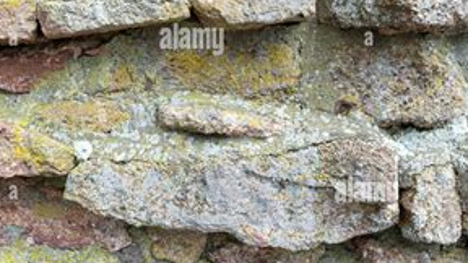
Prompt: Report the depth value at the lichen-covered stone seen at (255, 189). (Unit: cm)
Response: 112.4 cm.

Prompt: Compute the depth of the spot at (288, 57) in camera coordinates. (Unit: cm)
Response: 117.2 cm.

Prompt: Calculate the distance from the lichen-covered stone seen at (255, 189) to the spot at (288, 57). (Unit: cm)
Response: 17.7 cm.

Prompt: Under 200 cm from the camera, the spot at (2, 64)? Return a boolean.
Response: True

Prompt: What's the range from the camera to the spot at (309, 174), in cm?
Response: 112.6 cm.

Prompt: Determine the distance from the spot at (2, 64) to the spot at (192, 258). (Unit: cm)
Response: 35.5 cm.

